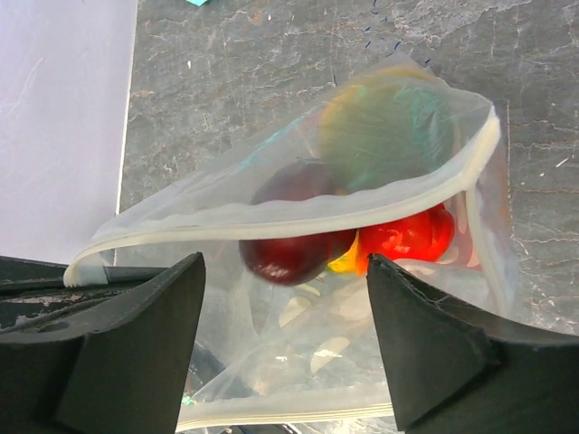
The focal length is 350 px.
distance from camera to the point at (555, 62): 23.5 cm.
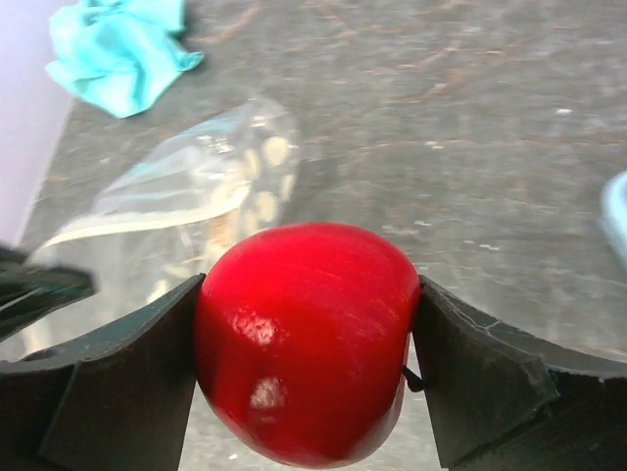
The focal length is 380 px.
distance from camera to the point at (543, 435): 6.4 cm.
